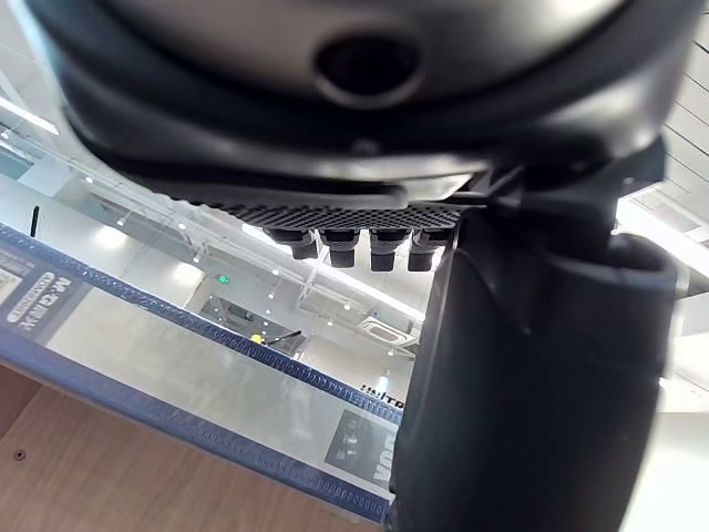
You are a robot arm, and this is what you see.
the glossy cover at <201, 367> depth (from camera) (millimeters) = 171
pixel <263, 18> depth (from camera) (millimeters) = 36
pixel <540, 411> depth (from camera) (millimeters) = 47
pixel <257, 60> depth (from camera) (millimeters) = 40
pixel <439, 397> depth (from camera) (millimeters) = 60
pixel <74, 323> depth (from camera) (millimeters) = 157
